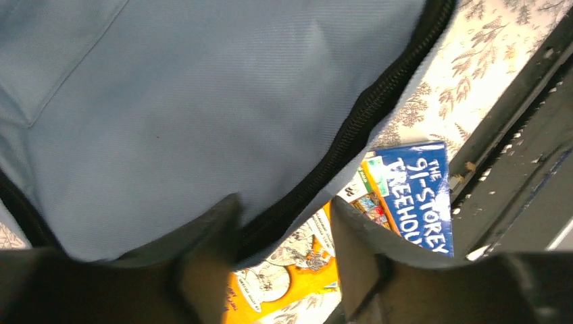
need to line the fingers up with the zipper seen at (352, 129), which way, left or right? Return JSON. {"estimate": "right"}
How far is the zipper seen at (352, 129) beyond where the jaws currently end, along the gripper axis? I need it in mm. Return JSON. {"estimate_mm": 22}
